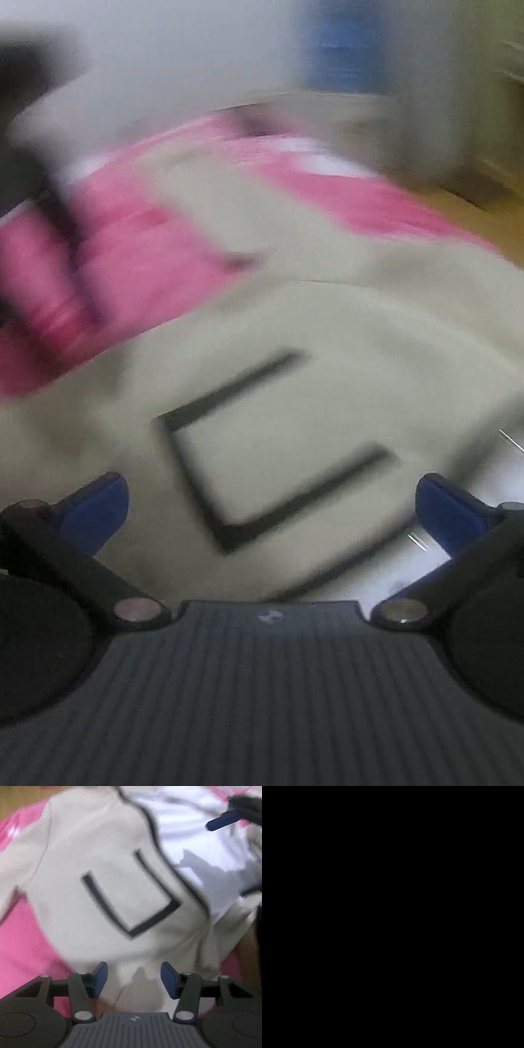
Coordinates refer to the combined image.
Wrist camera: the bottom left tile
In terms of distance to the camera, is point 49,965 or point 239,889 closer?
point 49,965

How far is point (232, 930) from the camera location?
0.981 ft

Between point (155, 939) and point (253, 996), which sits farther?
point (155, 939)

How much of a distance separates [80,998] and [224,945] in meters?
0.29

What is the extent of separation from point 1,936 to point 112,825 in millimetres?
289

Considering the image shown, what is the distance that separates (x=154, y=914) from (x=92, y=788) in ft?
1.19

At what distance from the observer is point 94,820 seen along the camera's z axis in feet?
1.02

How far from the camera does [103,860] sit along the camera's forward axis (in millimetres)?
285

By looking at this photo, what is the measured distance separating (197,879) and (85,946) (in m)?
0.25

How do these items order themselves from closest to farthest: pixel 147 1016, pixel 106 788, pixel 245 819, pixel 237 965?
1. pixel 147 1016
2. pixel 245 819
3. pixel 237 965
4. pixel 106 788

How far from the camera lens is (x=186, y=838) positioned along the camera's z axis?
1.204 feet

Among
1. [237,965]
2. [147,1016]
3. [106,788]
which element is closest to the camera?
[147,1016]

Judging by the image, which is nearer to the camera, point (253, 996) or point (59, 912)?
point (253, 996)

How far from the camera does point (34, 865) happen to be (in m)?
0.25

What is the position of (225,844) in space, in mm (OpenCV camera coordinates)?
(256, -201, 390)

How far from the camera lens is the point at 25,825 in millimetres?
276

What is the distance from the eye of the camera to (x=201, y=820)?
404 mm

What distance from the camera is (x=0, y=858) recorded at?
0.24 m

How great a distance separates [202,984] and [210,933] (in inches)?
8.39

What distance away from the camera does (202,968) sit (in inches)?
10.18

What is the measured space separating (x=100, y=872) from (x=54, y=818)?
0.574 feet

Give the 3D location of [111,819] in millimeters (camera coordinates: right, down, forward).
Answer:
(-41, -206, 320)

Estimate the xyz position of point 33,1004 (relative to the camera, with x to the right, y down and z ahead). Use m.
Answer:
(-0.043, 0.038, 0.060)
